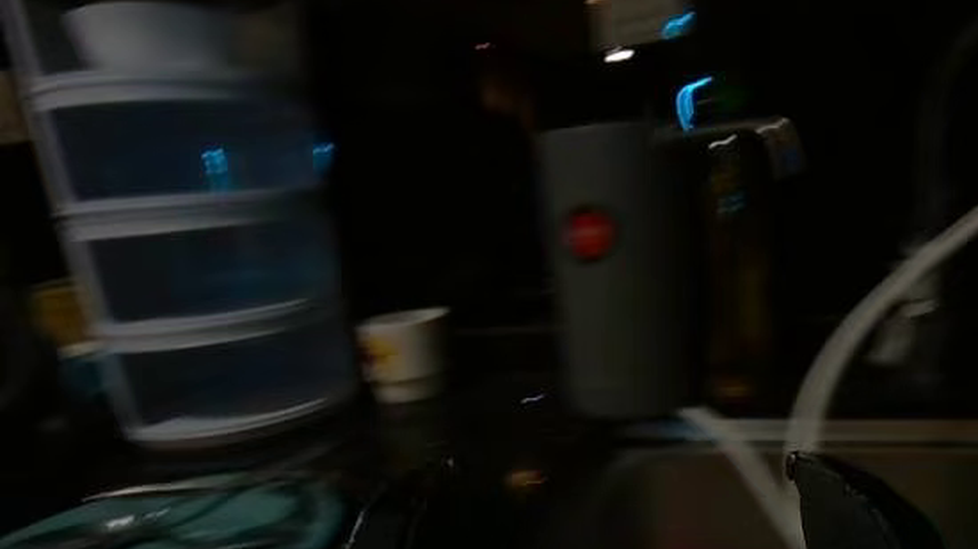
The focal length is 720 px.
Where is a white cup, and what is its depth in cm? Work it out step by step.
Position in the image: (404, 343)
Opposite edges: (366, 361), (443, 352)
Span in the image = √((443 - 366)² + (361 - 352)²) = 78 px
True span ≈ 7.8 cm
Distance from the camera = focal length × true span / span in the image = 720 × 7.8 / 78 = 72.0 cm
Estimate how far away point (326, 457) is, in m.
0.594
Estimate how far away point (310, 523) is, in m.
0.422
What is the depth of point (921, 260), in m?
0.479
